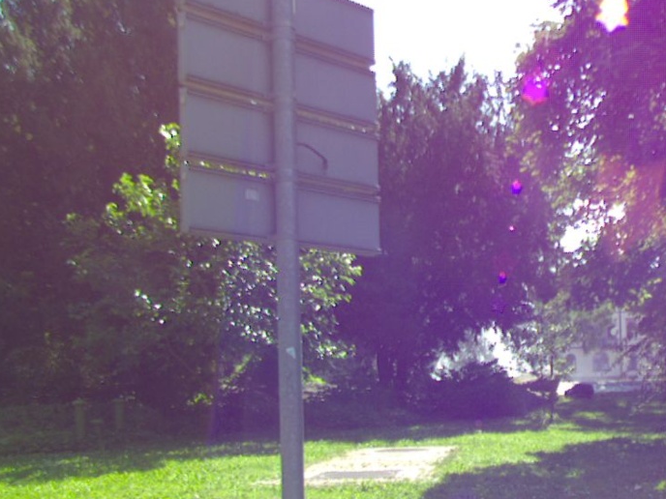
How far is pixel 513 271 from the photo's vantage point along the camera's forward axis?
2731 cm

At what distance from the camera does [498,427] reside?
21511 millimetres

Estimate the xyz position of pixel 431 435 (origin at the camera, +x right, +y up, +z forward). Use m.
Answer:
(2.07, -3.80, 20.05)

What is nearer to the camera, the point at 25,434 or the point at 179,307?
the point at 25,434

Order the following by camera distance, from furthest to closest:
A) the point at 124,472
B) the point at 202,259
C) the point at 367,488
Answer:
the point at 202,259
the point at 124,472
the point at 367,488

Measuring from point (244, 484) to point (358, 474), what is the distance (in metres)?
1.49

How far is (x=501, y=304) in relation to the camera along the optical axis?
2748 centimetres

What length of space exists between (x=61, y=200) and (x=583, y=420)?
13.4 metres

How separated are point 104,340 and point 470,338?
35.8ft

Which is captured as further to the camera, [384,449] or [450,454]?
[384,449]

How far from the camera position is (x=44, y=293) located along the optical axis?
24354mm

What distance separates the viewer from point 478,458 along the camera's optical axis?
13.6 meters

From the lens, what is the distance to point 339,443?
1860 cm

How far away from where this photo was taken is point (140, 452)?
57.9ft

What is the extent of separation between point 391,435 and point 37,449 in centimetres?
695

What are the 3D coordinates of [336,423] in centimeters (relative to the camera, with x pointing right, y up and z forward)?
(10, -385, 2200)

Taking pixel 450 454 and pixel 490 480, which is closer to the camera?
pixel 490 480

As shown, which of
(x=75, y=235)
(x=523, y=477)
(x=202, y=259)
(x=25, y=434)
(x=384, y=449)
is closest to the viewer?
(x=523, y=477)

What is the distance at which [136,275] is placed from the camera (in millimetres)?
19510

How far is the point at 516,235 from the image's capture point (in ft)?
84.3

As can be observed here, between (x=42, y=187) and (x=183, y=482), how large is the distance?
1354 centimetres

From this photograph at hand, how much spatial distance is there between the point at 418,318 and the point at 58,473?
1355 cm

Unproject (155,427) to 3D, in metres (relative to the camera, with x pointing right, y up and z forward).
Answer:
(-3.75, -3.76, 21.25)
